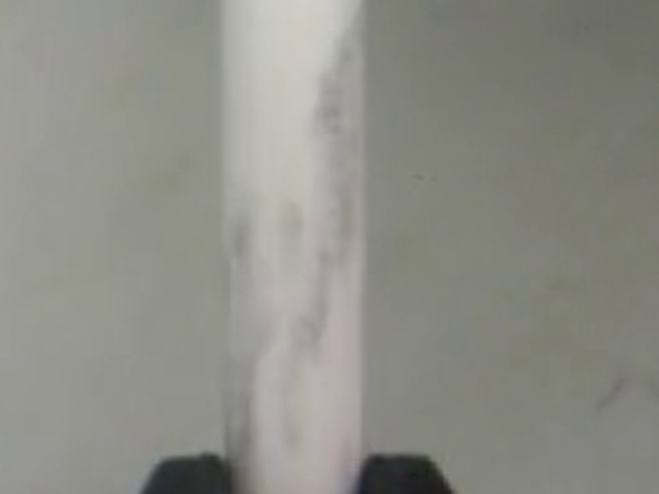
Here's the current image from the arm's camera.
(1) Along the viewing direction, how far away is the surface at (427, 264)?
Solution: 27 centimeters
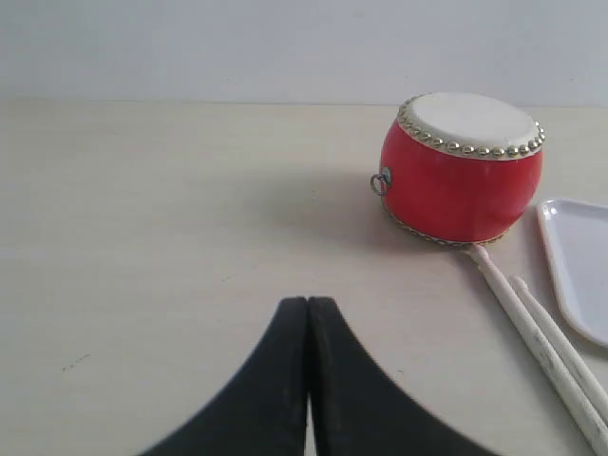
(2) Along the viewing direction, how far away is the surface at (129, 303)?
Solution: 35 centimeters
